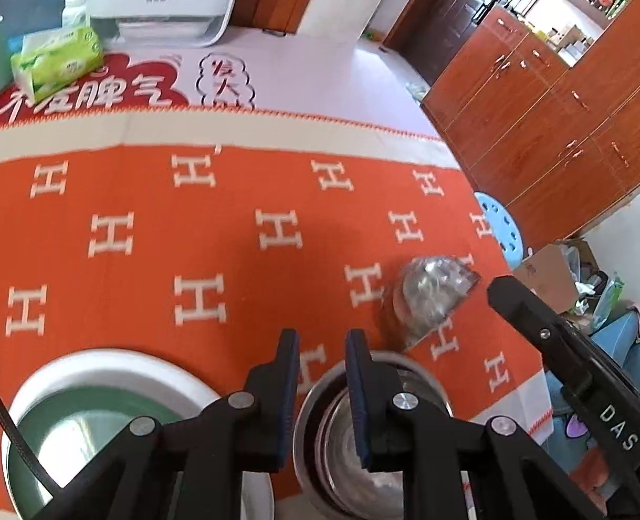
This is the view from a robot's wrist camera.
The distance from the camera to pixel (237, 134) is 0.38 metres.
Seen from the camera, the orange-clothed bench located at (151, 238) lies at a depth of 0.28 metres.
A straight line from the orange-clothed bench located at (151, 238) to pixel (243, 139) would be 0.18 metres long.
